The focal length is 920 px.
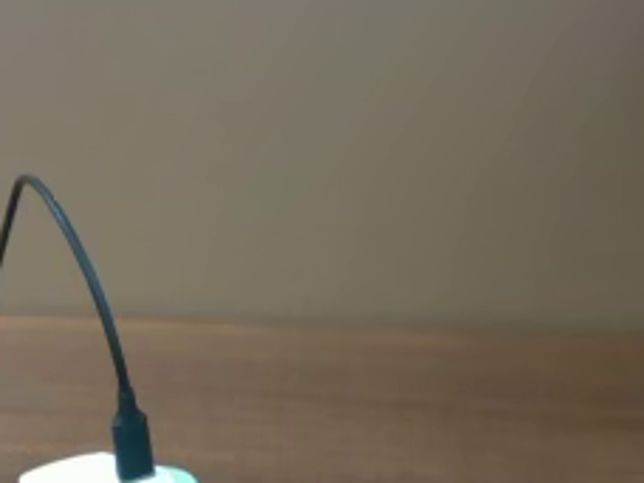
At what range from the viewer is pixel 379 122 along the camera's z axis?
23.55 inches

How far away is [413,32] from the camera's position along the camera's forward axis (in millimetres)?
579

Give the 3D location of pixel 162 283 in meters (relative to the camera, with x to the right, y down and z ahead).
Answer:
(-0.112, 0.030, 0.631)

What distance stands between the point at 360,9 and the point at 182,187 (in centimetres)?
15.8

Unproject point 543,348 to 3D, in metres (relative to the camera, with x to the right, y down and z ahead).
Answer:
(0.144, 0.072, 0.617)

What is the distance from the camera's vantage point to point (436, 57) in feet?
1.920

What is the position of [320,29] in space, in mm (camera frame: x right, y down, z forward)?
(-3, -127, 576)

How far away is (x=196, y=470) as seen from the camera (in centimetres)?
45.5

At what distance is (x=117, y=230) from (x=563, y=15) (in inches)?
12.19

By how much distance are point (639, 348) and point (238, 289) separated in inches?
10.62

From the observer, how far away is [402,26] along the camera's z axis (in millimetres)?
578

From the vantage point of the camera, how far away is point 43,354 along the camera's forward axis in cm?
57.0

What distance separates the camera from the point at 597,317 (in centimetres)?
65.0

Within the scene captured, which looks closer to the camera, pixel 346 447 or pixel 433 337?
pixel 346 447

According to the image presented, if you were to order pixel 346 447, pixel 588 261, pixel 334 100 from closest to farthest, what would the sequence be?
pixel 346 447 < pixel 334 100 < pixel 588 261

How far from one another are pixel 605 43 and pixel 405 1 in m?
0.124

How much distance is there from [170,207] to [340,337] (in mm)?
143

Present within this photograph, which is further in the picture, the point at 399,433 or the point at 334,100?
the point at 334,100

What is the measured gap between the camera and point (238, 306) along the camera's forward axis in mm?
639

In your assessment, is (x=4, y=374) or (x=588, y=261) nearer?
(x=4, y=374)

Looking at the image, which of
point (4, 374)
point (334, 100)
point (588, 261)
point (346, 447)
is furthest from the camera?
point (588, 261)

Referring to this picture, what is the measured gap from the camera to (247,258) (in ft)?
2.057

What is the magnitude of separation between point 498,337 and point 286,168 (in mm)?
184
